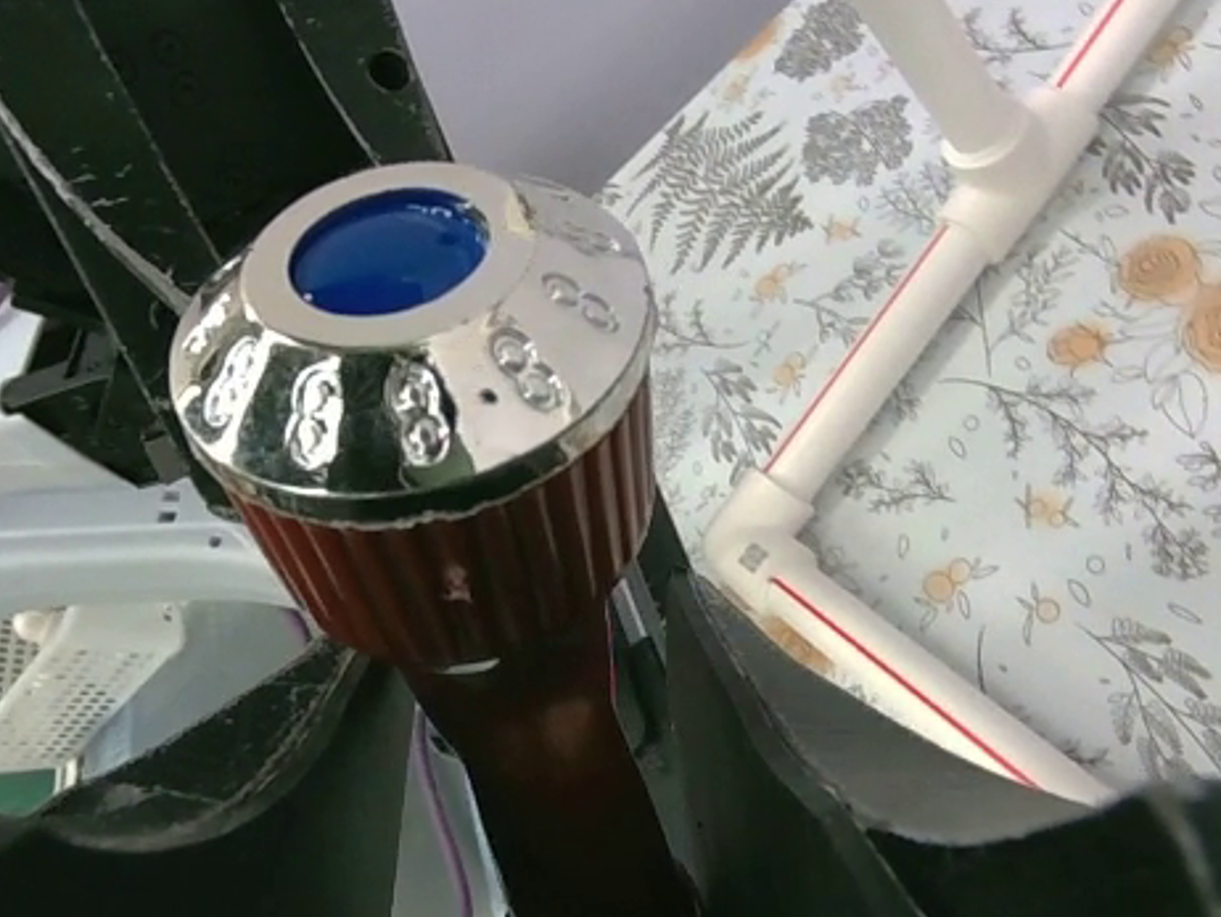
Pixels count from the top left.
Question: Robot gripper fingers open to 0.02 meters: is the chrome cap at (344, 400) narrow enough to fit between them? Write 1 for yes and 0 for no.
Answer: 0

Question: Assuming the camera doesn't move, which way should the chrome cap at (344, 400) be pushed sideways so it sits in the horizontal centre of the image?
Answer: right

